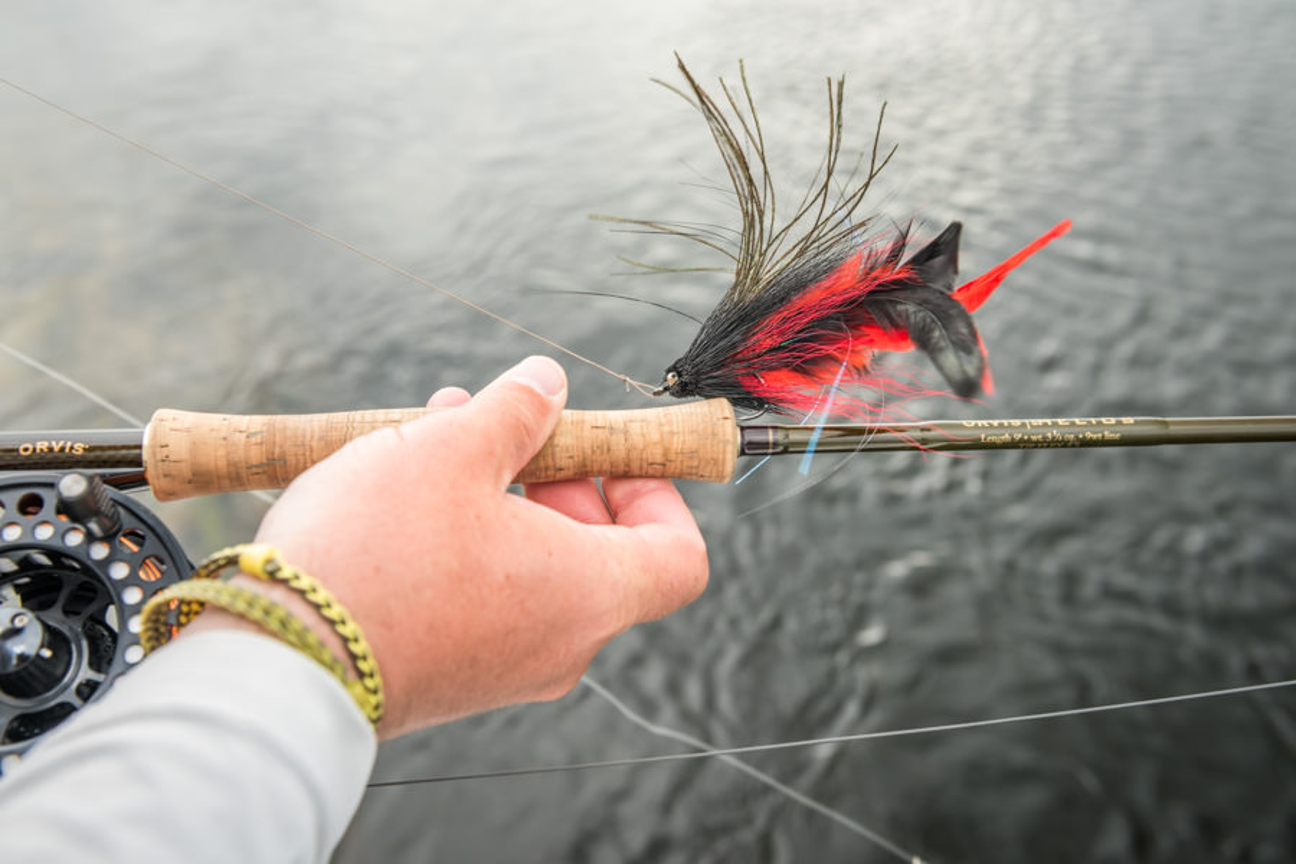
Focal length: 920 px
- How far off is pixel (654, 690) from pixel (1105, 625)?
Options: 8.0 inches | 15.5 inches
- 8.0 inches
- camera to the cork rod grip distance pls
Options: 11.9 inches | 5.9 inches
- 11.9 inches
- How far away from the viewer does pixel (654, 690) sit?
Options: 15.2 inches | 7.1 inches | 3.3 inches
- 15.2 inches
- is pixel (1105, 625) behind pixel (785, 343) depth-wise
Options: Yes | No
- Yes
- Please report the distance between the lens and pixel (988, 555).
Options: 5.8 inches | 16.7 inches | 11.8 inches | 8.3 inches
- 16.7 inches
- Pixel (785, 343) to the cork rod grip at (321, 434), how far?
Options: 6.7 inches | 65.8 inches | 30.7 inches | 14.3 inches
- 6.7 inches
